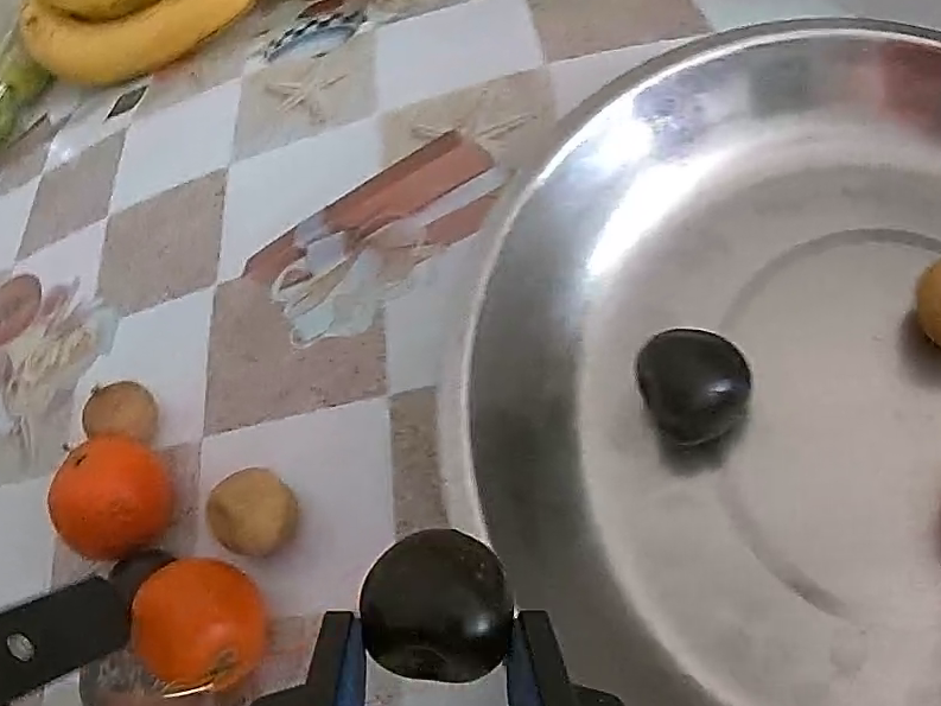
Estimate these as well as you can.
### Give me the depth of the small brown fruit at pixel (249, 511).
190 mm

### Would you mind estimating how wide the small brown fruit at pixel (249, 511) is?
24 mm

